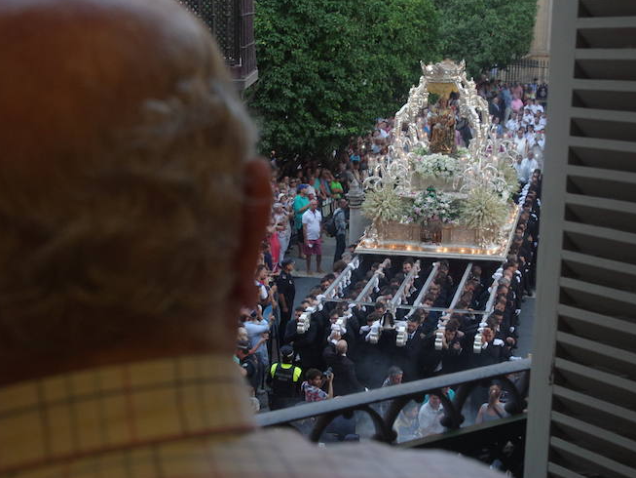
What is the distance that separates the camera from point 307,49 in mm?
23325

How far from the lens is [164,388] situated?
0.76 meters

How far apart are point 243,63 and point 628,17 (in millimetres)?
8106

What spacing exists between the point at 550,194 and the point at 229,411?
1.67m

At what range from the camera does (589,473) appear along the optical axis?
238 cm

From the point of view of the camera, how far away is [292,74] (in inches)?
909

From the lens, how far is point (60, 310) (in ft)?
2.42

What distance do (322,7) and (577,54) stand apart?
22.3 metres

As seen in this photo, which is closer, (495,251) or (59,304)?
(59,304)

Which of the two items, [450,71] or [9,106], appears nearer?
[9,106]

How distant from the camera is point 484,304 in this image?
12442mm

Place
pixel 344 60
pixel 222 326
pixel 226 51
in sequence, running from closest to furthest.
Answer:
1. pixel 222 326
2. pixel 226 51
3. pixel 344 60

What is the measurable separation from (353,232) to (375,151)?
8.91 m

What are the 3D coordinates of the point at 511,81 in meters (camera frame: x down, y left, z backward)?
(-8.34, -10.28, -50.66)

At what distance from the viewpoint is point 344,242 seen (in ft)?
56.3

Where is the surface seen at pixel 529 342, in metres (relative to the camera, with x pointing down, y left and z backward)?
(1.42, -2.89, -13.07)

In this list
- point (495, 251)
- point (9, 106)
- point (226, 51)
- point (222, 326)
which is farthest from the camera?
point (495, 251)

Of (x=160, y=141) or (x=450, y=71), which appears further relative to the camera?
(x=450, y=71)

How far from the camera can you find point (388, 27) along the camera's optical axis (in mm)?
28929

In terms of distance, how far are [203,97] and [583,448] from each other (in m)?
1.87

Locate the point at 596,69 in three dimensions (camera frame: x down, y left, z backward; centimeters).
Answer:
(-39, -64, -219)

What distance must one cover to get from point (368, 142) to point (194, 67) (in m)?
26.0

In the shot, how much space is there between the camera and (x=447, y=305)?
13.1 meters
